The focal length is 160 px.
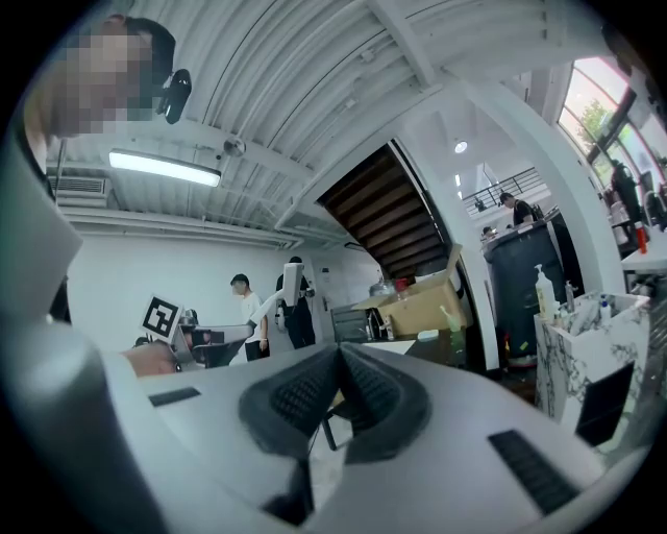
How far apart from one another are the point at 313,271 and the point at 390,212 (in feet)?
6.845

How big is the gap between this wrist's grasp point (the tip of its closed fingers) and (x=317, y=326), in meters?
3.303

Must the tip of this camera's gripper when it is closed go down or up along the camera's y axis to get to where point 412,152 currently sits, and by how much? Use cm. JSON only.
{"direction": "up", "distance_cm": 112.1}

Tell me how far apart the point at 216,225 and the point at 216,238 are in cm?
29.9

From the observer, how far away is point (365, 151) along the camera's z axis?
4.948 ft

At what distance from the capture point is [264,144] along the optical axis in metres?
1.391

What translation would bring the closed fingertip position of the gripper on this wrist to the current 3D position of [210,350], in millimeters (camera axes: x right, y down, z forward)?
(-212, 95, 101)

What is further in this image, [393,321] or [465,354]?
[393,321]

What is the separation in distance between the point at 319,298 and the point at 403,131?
3215 mm

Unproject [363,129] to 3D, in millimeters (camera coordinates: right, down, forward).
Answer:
(266, -1396, 1326)

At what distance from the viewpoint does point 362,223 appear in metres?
2.621

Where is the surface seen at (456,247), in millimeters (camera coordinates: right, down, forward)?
(787, -113, 891)

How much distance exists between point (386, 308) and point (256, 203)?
2351 mm

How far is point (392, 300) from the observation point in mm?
1418

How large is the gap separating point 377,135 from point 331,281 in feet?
10.196

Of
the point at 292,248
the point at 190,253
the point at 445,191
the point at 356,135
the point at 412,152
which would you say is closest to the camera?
the point at 445,191

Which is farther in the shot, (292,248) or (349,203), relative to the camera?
(292,248)

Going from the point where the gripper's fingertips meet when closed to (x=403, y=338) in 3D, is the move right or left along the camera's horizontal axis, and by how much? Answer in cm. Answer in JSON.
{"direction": "right", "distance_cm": 45.9}

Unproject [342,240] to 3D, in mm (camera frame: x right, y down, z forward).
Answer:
(118, -582, 3708)

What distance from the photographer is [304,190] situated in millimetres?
1905

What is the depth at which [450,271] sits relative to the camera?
85.2 centimetres

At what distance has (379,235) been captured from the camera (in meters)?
2.714

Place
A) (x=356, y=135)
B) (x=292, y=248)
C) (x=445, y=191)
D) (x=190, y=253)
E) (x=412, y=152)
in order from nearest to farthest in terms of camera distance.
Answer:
(x=445, y=191)
(x=412, y=152)
(x=356, y=135)
(x=190, y=253)
(x=292, y=248)

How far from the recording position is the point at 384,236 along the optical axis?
266.4 cm

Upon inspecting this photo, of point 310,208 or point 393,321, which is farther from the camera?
point 310,208

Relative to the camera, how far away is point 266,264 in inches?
112.16

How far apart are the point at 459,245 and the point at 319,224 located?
2.736 m
